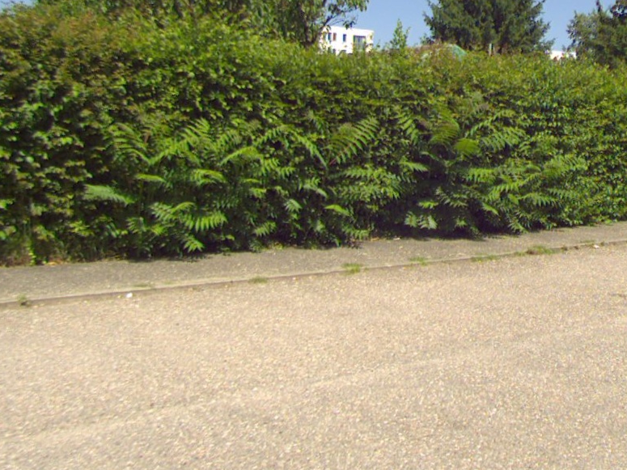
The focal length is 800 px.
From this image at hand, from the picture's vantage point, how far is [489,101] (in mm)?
10280

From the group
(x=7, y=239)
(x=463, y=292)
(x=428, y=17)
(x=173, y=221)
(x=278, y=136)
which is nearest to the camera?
(x=463, y=292)

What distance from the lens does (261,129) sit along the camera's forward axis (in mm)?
9179

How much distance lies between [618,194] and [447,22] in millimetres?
29613

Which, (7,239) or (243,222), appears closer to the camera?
(7,239)

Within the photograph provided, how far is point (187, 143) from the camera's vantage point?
8583mm

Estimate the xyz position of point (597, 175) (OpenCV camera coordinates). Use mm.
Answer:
(4449, -883, 12100)

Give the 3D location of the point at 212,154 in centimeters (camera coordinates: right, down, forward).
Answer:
(-104, -82, 863)

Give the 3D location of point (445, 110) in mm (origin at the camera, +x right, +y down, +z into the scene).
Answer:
(1679, -1522, 10028)

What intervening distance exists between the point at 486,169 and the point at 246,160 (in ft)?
10.4

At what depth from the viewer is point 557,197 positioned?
38.0 feet

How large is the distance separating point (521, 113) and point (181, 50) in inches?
200

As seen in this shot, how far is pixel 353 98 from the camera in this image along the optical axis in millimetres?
9812

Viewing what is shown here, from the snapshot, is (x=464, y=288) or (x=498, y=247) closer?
(x=464, y=288)

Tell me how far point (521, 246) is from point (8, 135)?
18.7 ft

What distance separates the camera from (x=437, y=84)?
1051 centimetres

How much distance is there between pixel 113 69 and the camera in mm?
8248

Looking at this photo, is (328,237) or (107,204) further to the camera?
(328,237)

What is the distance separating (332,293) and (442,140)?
159 inches

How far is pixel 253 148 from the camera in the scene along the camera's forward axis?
29.6 ft

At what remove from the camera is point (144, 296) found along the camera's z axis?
6.81 meters

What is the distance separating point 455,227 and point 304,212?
2.32m

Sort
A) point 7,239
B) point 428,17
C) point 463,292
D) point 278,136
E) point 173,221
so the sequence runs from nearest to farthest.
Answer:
point 463,292
point 7,239
point 173,221
point 278,136
point 428,17
